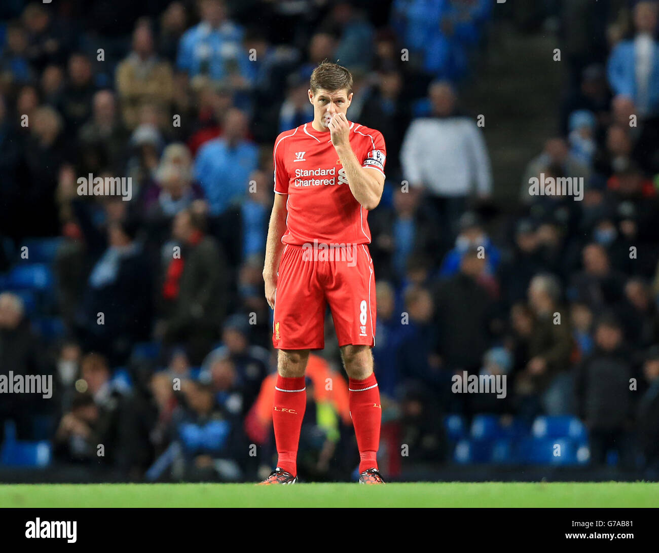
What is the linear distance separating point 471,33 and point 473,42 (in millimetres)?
124

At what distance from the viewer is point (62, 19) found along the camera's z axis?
13094 mm

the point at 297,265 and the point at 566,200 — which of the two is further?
the point at 566,200

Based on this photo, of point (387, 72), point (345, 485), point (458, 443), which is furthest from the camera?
point (387, 72)

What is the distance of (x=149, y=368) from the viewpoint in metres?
10.9

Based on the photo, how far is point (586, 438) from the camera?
10.3m

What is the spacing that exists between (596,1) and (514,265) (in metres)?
3.39

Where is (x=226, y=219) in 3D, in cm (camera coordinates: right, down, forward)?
(-102, -57, 1138)

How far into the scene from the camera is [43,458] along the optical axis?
1057 cm

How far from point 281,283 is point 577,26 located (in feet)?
24.1

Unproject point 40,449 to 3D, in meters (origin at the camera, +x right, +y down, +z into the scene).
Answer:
(-2.67, 1.60, 10.65)

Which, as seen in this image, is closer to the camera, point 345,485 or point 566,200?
point 345,485

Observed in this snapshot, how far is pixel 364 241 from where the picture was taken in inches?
252

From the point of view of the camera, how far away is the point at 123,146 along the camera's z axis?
39.5 feet

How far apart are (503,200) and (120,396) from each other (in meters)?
4.49

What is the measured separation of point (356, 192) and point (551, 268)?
541cm

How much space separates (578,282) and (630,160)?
4.91 feet

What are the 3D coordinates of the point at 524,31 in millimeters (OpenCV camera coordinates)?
(2281, -2864, 13445)

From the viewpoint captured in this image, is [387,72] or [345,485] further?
[387,72]

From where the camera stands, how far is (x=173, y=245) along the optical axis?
445 inches

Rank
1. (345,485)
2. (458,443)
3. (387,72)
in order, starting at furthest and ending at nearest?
1. (387,72)
2. (458,443)
3. (345,485)

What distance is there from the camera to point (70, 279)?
1150 cm

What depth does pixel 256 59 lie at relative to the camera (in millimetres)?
12414
